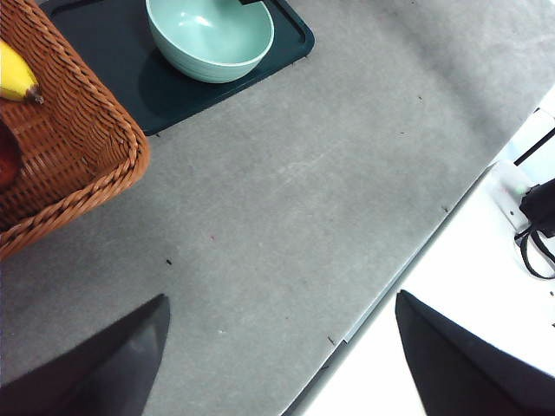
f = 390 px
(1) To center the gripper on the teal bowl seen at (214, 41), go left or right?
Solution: left
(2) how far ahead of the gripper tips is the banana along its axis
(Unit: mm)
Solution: 203
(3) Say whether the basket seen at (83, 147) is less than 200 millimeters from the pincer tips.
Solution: no
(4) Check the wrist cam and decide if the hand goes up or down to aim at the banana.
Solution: up
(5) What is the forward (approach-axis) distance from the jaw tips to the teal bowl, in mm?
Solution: 366
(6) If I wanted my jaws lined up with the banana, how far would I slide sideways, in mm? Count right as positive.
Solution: -198
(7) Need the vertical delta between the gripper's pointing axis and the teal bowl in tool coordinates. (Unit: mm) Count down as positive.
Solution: -92
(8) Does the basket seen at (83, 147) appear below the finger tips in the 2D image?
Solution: no
